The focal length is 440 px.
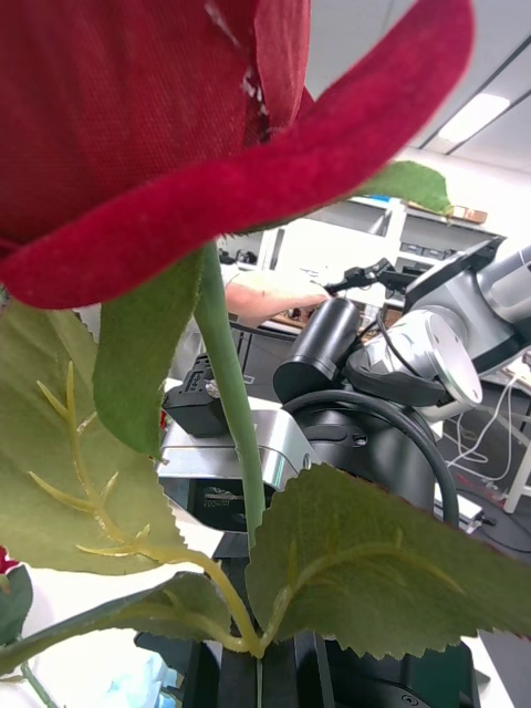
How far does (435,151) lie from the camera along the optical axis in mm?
4535

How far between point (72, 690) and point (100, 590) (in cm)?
11.5

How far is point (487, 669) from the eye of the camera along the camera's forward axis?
0.513 m

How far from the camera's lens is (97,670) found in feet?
1.345

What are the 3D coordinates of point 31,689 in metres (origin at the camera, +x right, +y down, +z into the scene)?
(-0.206, 0.299, 0.382)

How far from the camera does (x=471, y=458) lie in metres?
3.009

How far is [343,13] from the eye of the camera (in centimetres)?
297.3

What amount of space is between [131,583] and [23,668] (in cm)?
13.8

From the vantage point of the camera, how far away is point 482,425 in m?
3.916

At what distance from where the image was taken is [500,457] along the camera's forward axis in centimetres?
327.2

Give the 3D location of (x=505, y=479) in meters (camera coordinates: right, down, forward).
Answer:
(1.656, 0.860, 2.946)

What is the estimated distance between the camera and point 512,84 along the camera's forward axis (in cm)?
326.5

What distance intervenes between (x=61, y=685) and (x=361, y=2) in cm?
370.5

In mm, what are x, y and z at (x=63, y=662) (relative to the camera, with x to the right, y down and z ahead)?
(-191, 295, 411)

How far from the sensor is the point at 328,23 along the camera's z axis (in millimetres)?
3088
